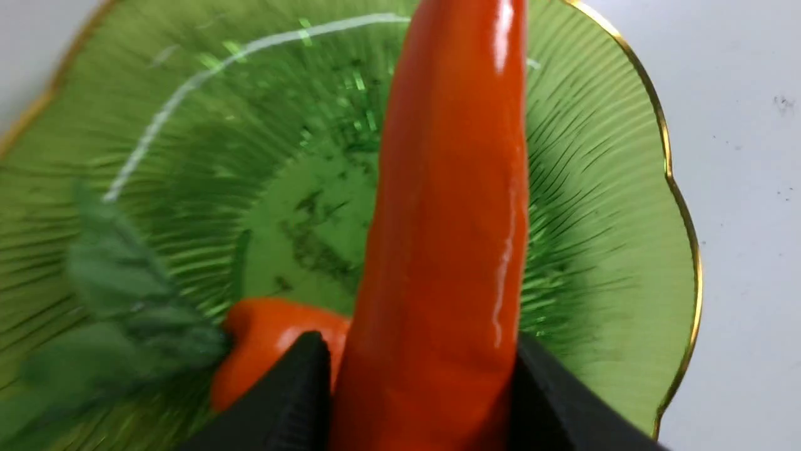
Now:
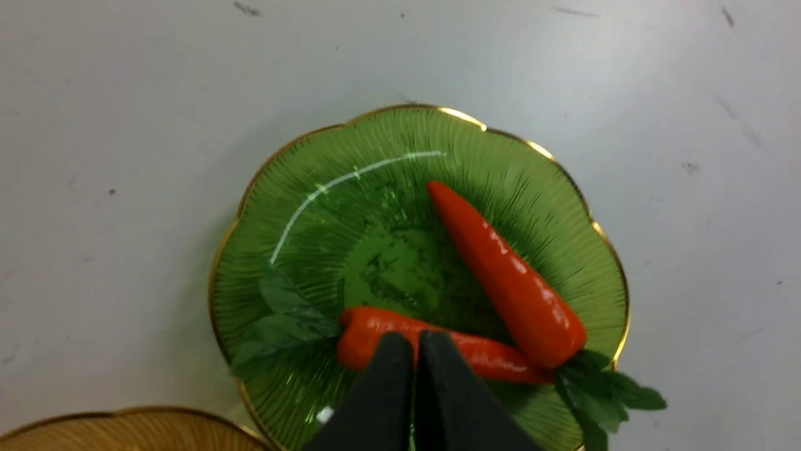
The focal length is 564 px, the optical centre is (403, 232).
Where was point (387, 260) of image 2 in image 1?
[330, 203]
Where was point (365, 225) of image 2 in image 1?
[302, 134]
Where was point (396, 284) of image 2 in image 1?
[338, 246]
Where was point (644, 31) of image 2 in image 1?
out of view
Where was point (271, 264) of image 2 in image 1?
[113, 193]
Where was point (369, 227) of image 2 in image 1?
[309, 137]
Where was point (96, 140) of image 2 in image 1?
out of view
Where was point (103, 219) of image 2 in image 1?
out of view
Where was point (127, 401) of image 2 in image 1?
out of view
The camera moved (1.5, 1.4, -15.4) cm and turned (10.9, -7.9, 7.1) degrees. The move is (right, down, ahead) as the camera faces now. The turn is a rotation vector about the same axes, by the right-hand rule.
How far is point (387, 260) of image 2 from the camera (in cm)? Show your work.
Same point in image 1: (330, 203)
Lens distortion: small
Corrected for the turn = (330, 203) rotated by (-10.9, 7.9, -7.1) degrees = (412, 315)
Shift in y = 315 - 260 = 55 px
Pixels from centre = 315 - 232 = 83 px
Depth = (focal length × move down - pixels from centre × move ahead) / shift = (564 × 1.4 - 83 × (-15.4)) / 55 = (789.6 - (-1278.2)) / 55 = 2067.8 / 55 = 37.6 cm
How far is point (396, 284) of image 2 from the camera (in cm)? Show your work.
Same point in image 1: (338, 246)
Lens distortion: small
Corrected for the turn = (338, 246) rotated by (-10.9, 7.9, -7.1) degrees = (424, 358)
Shift in y = 358 - 284 = 74 px
Pixels from centre = 358 - 232 = 126 px
Depth = (focal length × move down - pixels from centre × move ahead) / shift = (564 × 1.4 - 126 × (-15.4)) / 74 = (789.6 - (-1940.4)) / 74 = 2730 / 74 = 36.9 cm
